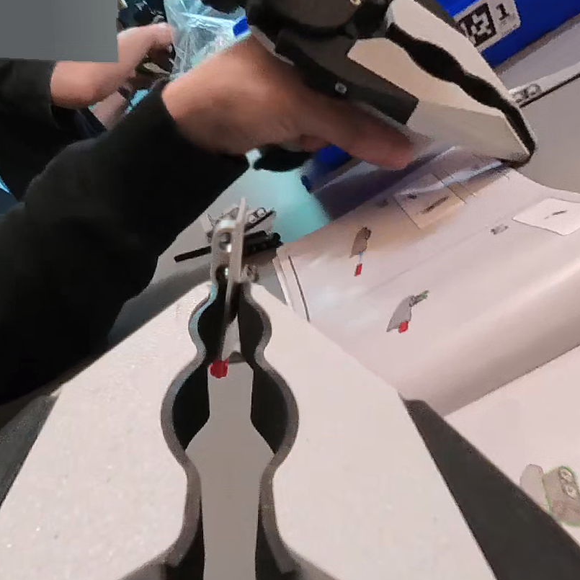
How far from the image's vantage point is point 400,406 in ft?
0.313

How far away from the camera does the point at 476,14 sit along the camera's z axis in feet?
1.333

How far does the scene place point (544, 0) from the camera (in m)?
0.411

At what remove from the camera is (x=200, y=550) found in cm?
8.0

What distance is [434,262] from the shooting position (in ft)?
0.879

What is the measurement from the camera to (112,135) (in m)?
0.336

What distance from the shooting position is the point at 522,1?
1.341 ft

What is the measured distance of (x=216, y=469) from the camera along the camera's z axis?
24.1cm

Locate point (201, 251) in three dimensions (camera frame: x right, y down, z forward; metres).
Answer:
(-0.073, -0.026, 0.450)

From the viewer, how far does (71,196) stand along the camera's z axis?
34.1cm
